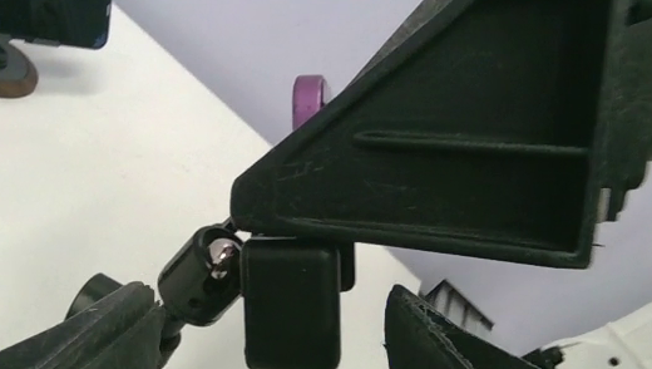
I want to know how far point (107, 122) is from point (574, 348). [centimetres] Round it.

47

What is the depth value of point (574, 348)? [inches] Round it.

16

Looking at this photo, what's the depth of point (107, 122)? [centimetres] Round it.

54

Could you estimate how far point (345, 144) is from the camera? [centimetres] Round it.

13

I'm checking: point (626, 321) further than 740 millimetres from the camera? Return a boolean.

False

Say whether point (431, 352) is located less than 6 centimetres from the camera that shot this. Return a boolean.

False

